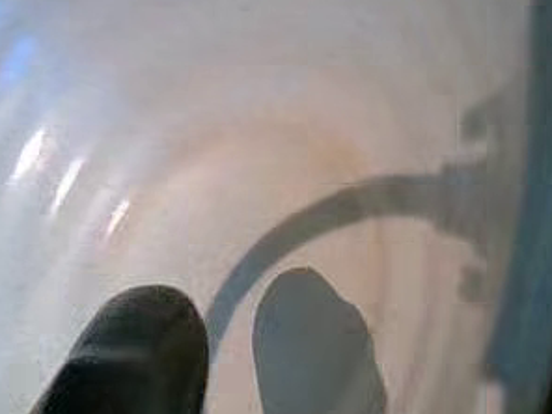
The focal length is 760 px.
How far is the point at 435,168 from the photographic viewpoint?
4.33 inches

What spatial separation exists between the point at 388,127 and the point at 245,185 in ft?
0.12

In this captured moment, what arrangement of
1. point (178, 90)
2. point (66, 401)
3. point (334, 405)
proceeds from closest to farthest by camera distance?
point (66, 401) < point (334, 405) < point (178, 90)

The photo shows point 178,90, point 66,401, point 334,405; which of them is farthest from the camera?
point 178,90

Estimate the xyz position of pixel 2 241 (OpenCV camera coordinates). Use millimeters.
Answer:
(-62, 8, 173)

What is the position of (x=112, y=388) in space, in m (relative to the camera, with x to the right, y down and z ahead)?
(-0.017, 0.019, 0.077)

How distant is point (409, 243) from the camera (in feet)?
0.37

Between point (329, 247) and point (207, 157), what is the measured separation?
0.04 m

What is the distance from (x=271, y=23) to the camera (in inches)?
5.67

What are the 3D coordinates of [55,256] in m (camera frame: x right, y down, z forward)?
(-0.049, 0.011, 0.170)

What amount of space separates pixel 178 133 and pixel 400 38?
60mm

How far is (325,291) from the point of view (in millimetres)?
124

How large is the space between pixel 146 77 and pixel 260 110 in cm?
3.0

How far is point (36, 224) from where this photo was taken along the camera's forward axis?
6.78 inches

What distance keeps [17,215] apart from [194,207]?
0.05 meters

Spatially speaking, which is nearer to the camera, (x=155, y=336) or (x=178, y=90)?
(x=155, y=336)

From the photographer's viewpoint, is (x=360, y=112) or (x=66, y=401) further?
(x=360, y=112)

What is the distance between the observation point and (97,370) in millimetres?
79

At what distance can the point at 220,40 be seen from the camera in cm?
15.4

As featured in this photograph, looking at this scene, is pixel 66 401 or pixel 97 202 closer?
pixel 66 401

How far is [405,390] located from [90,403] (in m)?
0.05

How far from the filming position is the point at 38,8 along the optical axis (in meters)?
0.17

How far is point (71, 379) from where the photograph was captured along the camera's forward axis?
0.255 feet
